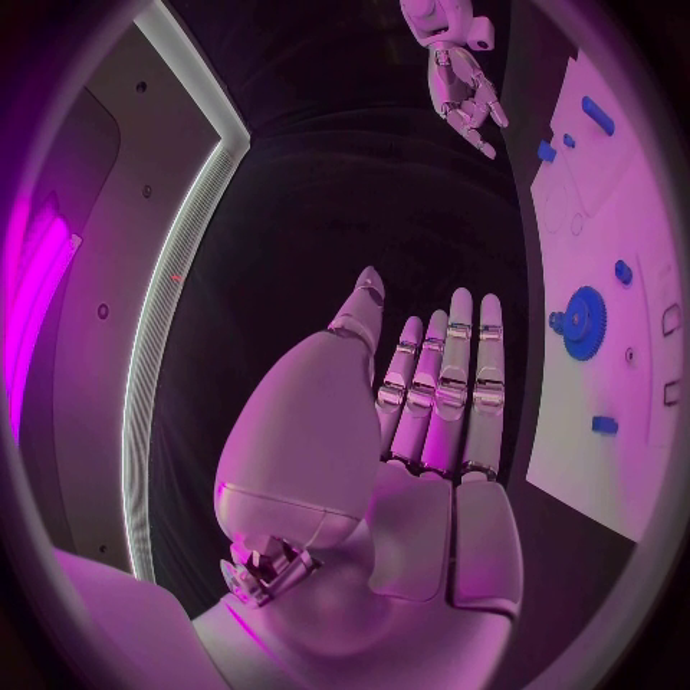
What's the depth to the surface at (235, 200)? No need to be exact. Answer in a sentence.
From where the picture was taken, the surface at (235, 200) is about 38 inches away.

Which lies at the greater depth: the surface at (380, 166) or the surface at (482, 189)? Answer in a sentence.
Comparing how far the surface at (380, 166) and the surface at (482, 189) are from the camera, the farther is the surface at (380, 166).

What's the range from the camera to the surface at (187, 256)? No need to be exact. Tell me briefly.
The surface at (187, 256) is at a depth of 37 inches.

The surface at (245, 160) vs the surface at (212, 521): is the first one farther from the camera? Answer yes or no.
Yes.

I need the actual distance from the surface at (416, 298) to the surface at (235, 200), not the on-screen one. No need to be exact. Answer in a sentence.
The 3D distance between the surface at (416, 298) and the surface at (235, 200) comes to 45 inches.

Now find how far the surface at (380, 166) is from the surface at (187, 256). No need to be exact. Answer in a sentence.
Between the surface at (187, 256) and the surface at (380, 166), the distance is 46 inches.

